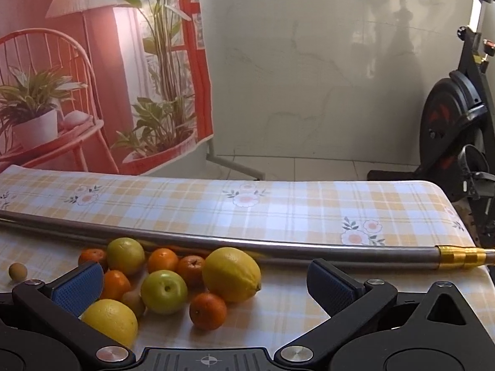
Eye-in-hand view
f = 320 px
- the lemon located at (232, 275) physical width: 6.2 cm
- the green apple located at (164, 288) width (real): 4.7 cm
